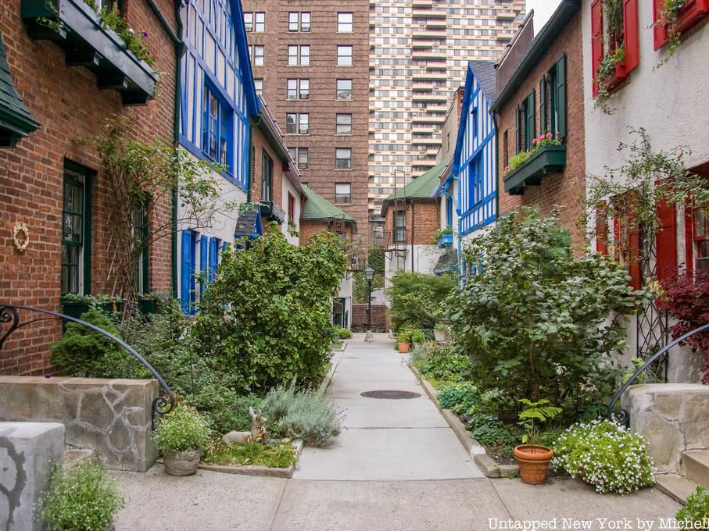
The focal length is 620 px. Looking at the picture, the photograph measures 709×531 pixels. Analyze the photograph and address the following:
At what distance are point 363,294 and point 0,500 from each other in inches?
1459

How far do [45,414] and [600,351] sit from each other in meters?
5.45

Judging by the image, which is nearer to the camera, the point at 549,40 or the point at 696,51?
the point at 696,51

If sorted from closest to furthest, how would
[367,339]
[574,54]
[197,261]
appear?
[574,54], [197,261], [367,339]

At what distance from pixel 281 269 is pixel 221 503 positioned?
4.42 meters

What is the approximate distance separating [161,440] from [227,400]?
5.37ft

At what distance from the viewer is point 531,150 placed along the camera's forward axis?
40.4 feet

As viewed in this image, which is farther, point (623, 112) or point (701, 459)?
point (623, 112)

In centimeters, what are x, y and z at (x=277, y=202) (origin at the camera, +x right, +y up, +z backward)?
(-282, 229, -2264)

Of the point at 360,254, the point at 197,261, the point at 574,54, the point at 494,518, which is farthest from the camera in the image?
the point at 360,254

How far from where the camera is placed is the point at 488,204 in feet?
57.6

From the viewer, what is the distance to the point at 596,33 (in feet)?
31.2

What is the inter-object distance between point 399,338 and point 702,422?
598 inches

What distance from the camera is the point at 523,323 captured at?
6.22 meters

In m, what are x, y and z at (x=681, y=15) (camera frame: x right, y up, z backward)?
(3.75, 2.88, -7.02)

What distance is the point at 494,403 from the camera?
684 centimetres

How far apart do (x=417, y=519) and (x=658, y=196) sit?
4.92m

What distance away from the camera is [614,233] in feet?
29.5

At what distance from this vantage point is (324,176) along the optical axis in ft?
137

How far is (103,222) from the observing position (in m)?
8.07

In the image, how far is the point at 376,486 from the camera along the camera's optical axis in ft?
18.4

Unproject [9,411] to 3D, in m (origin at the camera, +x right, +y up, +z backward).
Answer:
(-3.10, -1.31, -5.64)

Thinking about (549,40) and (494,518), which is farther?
(549,40)
